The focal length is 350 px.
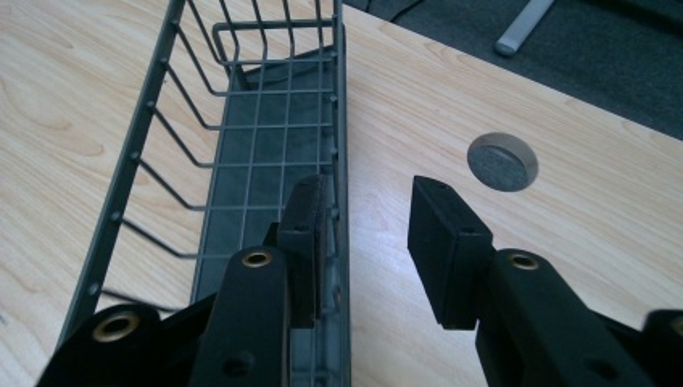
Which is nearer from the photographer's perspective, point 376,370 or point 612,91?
point 376,370

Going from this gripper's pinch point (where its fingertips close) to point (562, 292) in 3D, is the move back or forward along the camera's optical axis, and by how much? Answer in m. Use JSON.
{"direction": "back", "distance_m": 0.051}

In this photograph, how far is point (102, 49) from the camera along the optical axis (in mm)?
312

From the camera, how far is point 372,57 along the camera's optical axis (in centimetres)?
29.9

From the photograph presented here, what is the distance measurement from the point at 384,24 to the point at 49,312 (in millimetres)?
330

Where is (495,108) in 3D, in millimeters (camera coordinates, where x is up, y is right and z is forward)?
(66, 120, 272)

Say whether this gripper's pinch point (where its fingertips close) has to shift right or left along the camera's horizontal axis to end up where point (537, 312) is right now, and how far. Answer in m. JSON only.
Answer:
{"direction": "right", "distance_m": 0.023}

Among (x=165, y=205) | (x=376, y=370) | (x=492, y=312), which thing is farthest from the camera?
(x=165, y=205)

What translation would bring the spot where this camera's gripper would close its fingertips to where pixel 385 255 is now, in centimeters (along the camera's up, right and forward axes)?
(-3.3, 2.0, 11.2)

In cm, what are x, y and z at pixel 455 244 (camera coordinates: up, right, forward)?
(-1.1, 2.4, 7.3)

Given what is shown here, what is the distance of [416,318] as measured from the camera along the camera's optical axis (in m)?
0.207

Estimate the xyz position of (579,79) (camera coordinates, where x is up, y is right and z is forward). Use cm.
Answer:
(36.9, 77.5, 113.0)

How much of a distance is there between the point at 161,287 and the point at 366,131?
0.576 ft

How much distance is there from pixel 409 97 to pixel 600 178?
0.482 feet

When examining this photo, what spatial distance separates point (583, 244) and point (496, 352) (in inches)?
7.95

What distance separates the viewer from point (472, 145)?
26.1 centimetres

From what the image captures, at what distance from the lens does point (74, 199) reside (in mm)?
248

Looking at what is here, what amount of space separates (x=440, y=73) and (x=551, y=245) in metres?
0.157

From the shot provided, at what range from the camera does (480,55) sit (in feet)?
3.919

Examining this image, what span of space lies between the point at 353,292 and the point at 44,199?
0.230m

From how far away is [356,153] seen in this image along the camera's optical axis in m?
0.257

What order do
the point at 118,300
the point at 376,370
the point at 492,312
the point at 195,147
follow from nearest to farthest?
the point at 492,312 → the point at 376,370 → the point at 118,300 → the point at 195,147

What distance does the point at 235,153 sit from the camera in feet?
0.802

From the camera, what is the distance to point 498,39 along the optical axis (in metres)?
1.222

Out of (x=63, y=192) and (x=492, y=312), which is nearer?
(x=492, y=312)

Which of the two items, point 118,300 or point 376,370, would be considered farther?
point 118,300

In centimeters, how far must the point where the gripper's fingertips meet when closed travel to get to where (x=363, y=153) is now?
14.9
